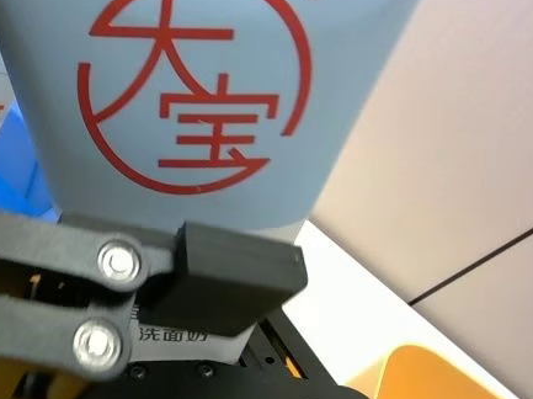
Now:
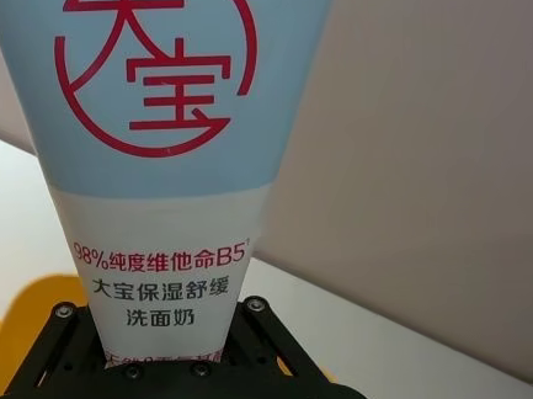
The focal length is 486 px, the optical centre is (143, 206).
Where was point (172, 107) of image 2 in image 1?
moved
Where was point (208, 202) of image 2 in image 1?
moved
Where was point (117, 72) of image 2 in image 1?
moved
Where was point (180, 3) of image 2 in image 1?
moved
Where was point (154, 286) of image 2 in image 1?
moved
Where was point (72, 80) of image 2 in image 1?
moved
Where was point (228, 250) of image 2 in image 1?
moved
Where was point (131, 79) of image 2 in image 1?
moved
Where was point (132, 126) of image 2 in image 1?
moved
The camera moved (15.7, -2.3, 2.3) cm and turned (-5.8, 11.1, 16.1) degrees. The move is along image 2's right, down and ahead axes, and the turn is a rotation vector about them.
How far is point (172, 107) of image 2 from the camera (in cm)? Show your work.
Match in image 1: it moved, so can't triangulate
Depth by eye: about 7.8 cm
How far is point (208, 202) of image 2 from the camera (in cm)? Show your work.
Match in image 1: it moved, so can't triangulate
Depth by eye: about 9.0 cm
